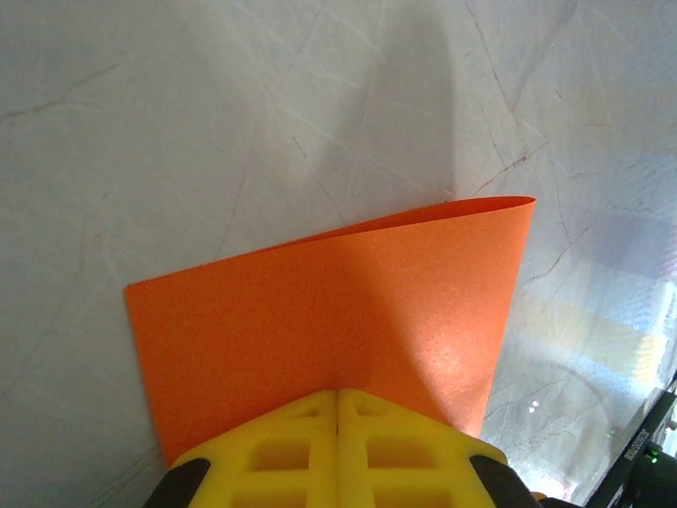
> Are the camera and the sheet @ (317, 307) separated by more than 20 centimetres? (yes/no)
No
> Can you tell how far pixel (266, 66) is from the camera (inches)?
The depth is 2.5 inches.
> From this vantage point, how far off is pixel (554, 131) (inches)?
About 5.0 inches.
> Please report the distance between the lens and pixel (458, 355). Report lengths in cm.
Maybe 11.7 centimetres.
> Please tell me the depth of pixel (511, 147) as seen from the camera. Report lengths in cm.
The camera is 11.3 centimetres from pixel (511, 147).
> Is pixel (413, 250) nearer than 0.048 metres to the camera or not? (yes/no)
No
